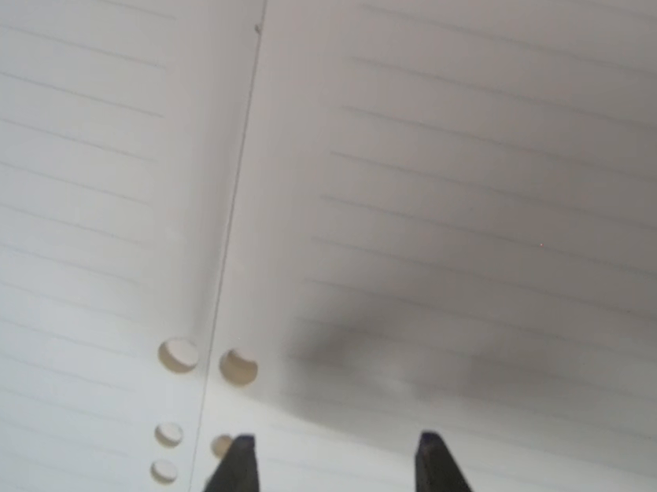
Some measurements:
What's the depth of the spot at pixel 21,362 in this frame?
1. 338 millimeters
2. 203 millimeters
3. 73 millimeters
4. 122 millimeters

4

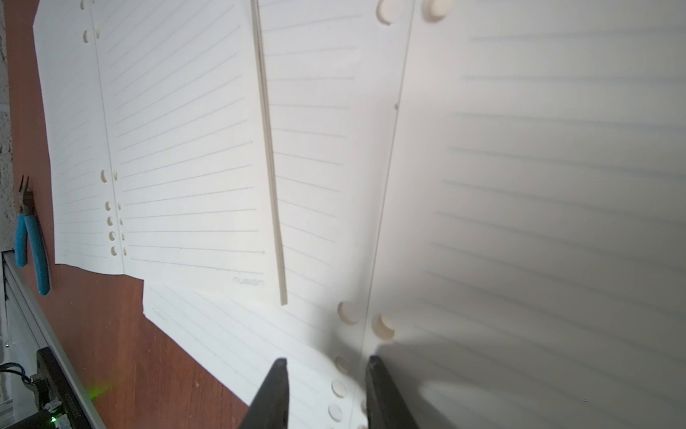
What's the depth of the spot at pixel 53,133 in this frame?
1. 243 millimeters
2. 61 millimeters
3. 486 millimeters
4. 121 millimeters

1

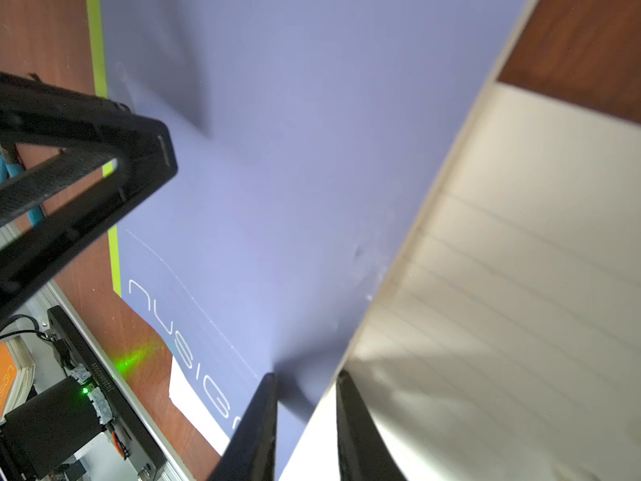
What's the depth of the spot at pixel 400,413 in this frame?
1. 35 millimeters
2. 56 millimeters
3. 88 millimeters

3

